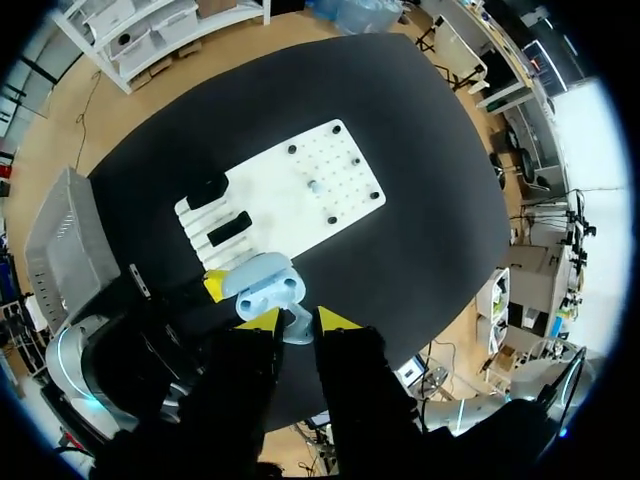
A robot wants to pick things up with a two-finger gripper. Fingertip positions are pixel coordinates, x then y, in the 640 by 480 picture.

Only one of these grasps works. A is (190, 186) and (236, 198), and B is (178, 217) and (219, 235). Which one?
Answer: A

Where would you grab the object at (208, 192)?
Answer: [[204, 179], [218, 208]]

